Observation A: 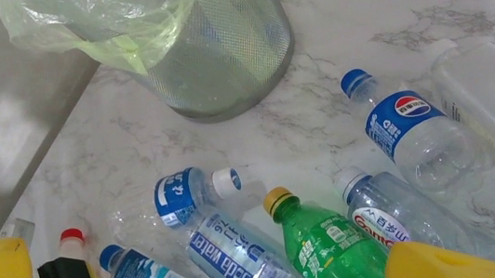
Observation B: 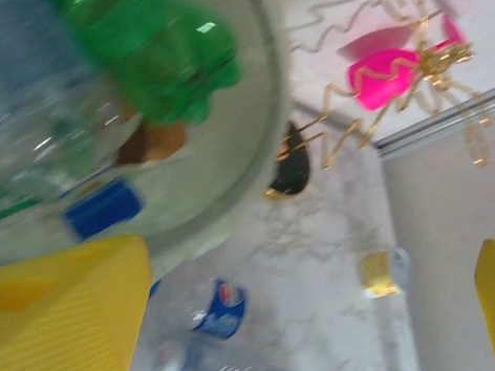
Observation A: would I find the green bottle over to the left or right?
right
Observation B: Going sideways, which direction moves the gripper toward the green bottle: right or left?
left
